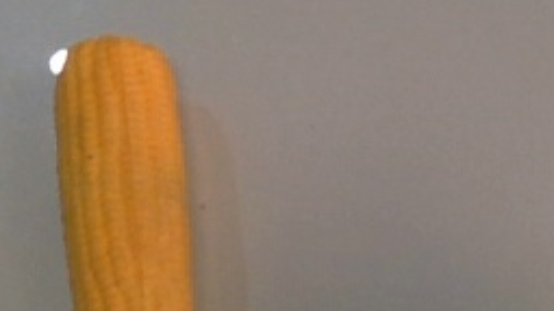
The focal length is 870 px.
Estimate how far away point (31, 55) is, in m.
0.417
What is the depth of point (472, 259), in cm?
35.6
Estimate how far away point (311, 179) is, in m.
0.376
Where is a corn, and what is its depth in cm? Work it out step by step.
Position in the image: (120, 164)
Edges: (65, 228), (188, 218)
Apparent span = √((188 - 65)² + (228 - 218)²) = 123 px
Physical span ≈ 4.7 cm
Distance from the camera = focal length × physical span / apparent span = 870 × 4.7 / 123 = 33.2 cm
